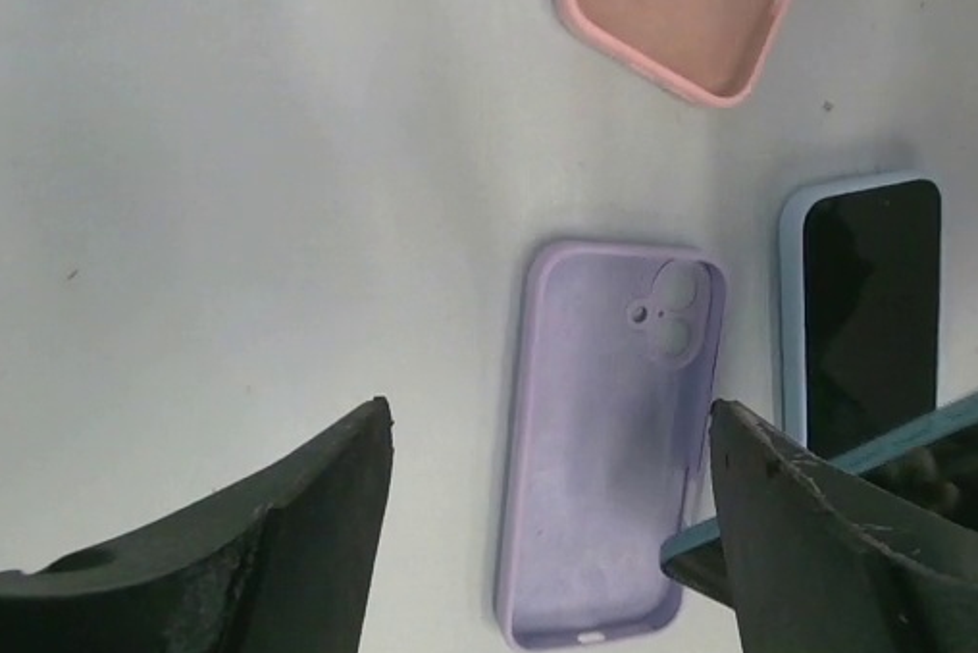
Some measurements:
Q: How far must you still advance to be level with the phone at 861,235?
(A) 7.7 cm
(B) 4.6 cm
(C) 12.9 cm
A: (C) 12.9 cm
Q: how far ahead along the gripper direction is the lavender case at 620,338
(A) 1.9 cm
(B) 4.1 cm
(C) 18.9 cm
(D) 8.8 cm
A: (D) 8.8 cm
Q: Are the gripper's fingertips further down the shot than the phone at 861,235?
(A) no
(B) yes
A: (B) yes
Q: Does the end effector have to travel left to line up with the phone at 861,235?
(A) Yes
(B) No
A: (B) No
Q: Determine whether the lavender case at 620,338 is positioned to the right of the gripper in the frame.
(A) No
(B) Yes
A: (B) Yes
